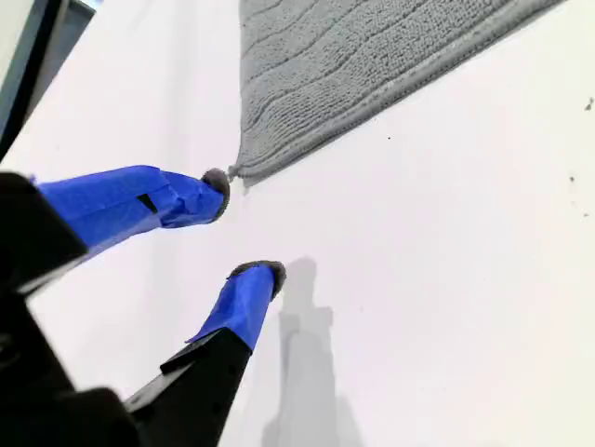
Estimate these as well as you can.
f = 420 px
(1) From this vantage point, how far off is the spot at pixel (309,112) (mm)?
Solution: Approximately 177mm.
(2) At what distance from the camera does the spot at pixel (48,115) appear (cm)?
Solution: Approximately 50.2cm.
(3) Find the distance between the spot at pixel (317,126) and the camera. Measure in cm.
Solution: Approximately 17.1cm.
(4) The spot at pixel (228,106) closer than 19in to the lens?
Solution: Yes.
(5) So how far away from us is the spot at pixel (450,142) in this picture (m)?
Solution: Approximately 0.126m.
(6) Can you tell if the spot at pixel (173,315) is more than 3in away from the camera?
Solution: Yes.
